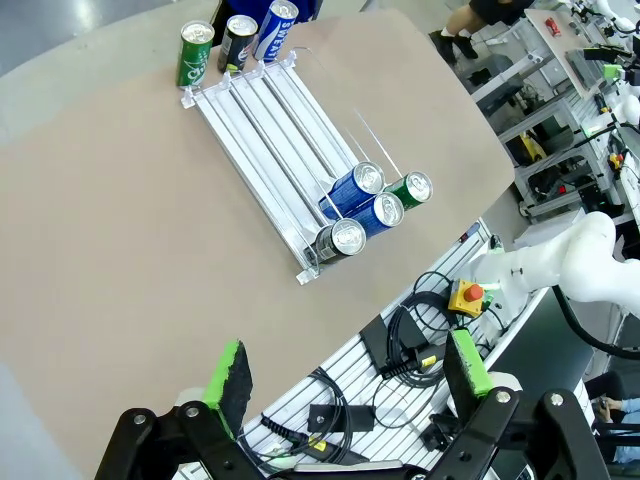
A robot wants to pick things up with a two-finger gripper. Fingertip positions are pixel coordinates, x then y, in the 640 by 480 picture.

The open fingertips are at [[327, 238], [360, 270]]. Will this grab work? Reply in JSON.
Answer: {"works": false, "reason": "finger_hits_object"}

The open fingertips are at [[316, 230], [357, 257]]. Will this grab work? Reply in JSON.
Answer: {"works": true}

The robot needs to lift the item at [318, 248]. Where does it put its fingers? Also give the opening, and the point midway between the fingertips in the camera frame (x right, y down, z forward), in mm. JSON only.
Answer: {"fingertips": [[336, 214], [340, 270]], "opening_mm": 83, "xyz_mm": [27, -4, 522]}

